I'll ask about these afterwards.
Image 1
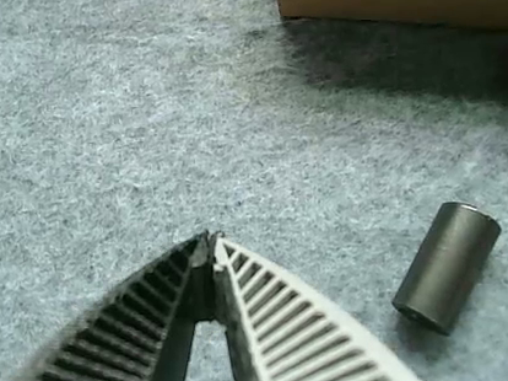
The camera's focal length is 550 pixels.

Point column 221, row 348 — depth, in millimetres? 172 mm
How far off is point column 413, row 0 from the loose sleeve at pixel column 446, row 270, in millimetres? 89 mm
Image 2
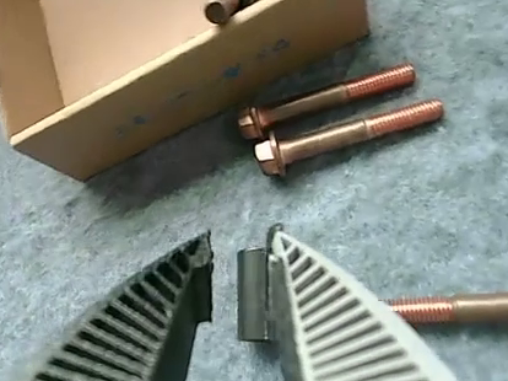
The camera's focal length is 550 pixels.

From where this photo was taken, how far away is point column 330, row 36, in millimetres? 230 mm
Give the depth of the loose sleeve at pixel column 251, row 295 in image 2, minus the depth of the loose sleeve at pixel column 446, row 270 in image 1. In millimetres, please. 53 mm
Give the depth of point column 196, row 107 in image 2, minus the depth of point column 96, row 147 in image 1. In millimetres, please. 36 mm
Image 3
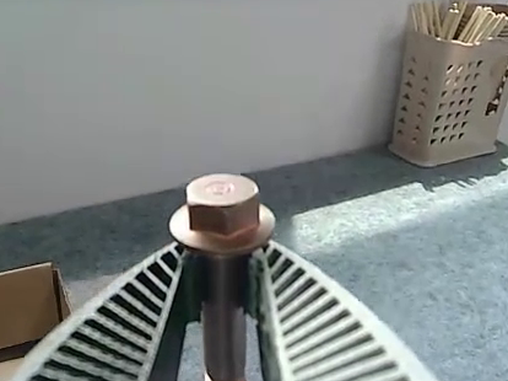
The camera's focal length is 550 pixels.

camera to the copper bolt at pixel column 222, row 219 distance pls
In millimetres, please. 112 mm
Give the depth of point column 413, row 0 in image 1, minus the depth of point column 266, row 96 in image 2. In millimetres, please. -63 mm
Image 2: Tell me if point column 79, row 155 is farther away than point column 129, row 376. yes
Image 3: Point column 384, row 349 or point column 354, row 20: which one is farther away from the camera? point column 354, row 20
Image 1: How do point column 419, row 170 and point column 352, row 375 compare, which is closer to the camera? point column 352, row 375
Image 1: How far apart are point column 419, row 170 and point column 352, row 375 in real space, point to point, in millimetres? 106 mm
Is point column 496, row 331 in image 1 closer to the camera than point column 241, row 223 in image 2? yes
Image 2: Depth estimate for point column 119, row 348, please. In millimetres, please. 93 mm
